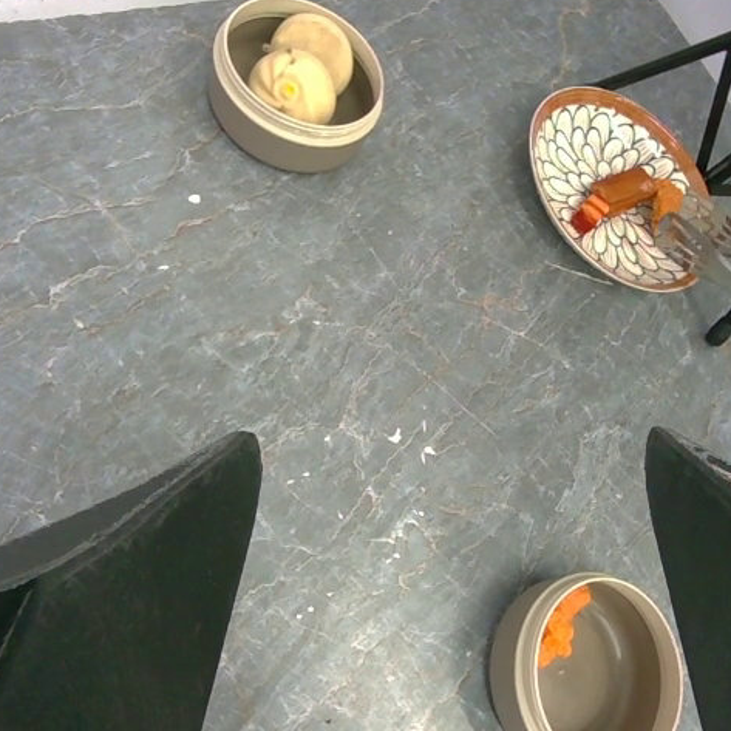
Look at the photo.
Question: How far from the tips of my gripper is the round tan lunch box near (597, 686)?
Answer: Looks like 0.358m.

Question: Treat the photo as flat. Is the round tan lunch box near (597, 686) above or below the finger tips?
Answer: In the photo, the round tan lunch box near (597, 686) is below the finger tips.

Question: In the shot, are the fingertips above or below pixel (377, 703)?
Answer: In the shot, the fingertips are above pixel (377, 703).

